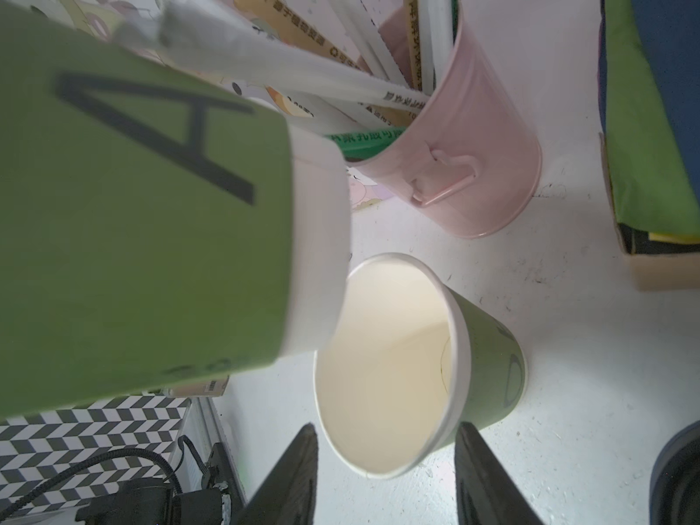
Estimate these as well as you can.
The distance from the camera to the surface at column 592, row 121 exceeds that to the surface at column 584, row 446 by 3.4 cm.
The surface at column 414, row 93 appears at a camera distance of 14.1 cm.
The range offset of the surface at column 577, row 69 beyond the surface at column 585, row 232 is 2.5 cm.
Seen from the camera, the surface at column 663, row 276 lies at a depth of 12.5 cm.
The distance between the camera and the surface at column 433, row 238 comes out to 24.3 cm.
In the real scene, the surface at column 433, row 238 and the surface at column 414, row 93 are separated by 12.2 cm, point to point.
